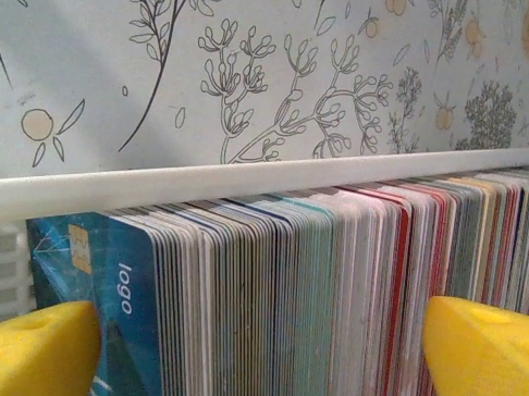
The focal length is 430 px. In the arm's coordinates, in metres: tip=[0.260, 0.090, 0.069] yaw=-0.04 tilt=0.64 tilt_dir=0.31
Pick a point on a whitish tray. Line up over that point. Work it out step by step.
Whitish tray: at (232, 181)
Going straight down, the gripper lands at: (256, 315)
Offset right in the image ≈ 0.004 m
Offset up in the image ≈ 0.027 m
Image right, in the arm's axes = (cos(yaw), sin(yaw)) = (cos(-0.04), sin(-0.04)) = (0.999, -0.040)
Image up, in the arm's axes = (-sin(yaw), cos(yaw)) = (0.040, 0.999)
Move = offset right × image right + offset up × image up = 0.004 × (0.999, -0.040) + 0.027 × (0.040, 0.999) = (0.005, 0.027) m
Goal = tip + move = (0.260, 0.090) + (0.005, 0.027) = (0.265, 0.117) m
Length of the move = √(0.005² + 0.027²) = 0.027 m
Lined up to begin with (within 0.02 m)? 0.027 ≥ 0.02, so no
